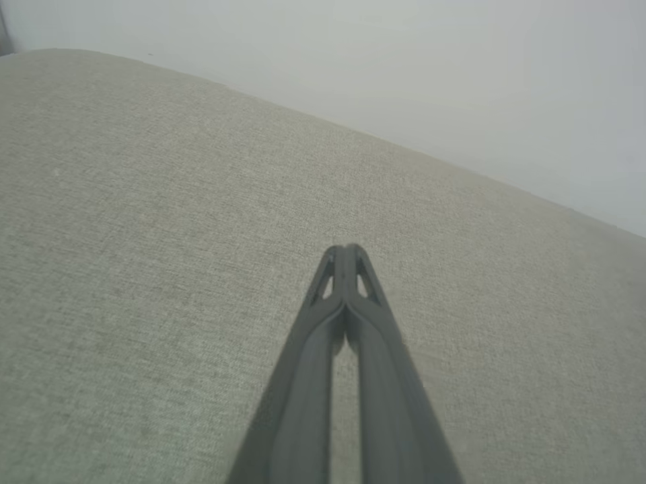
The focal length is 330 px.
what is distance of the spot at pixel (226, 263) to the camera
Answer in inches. 8.3 inches
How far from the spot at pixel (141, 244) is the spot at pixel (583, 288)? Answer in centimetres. 36.8 centimetres
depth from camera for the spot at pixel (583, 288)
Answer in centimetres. 28.6 centimetres
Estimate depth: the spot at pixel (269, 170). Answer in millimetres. 294 millimetres
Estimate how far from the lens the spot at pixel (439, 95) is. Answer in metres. 0.559 metres
